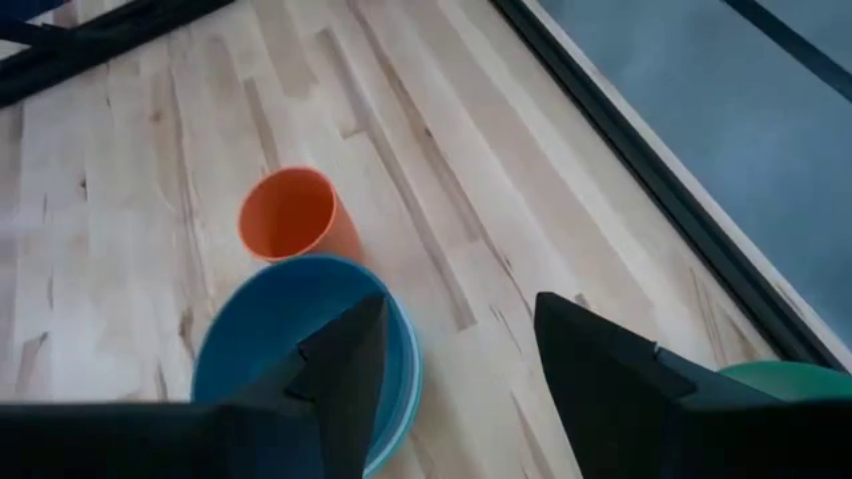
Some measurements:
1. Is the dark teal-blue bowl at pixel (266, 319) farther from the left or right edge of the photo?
right
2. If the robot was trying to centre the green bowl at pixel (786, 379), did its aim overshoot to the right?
no
